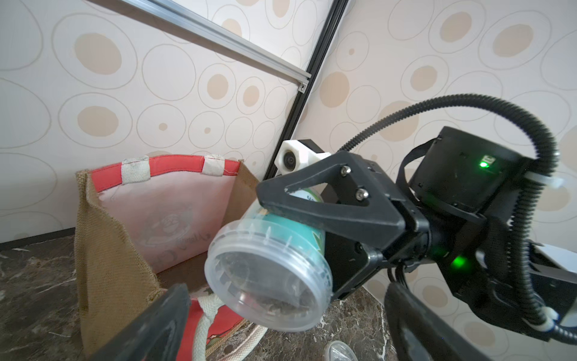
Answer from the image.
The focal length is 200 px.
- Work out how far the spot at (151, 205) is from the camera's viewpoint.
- 33.0 centimeters
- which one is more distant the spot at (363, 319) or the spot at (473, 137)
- the spot at (363, 319)
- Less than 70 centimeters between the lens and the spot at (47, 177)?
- yes
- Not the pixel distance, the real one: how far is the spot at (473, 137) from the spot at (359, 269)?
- 12.7 centimeters
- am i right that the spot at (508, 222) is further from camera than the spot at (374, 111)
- no
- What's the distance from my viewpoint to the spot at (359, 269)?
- 13.6 centimeters
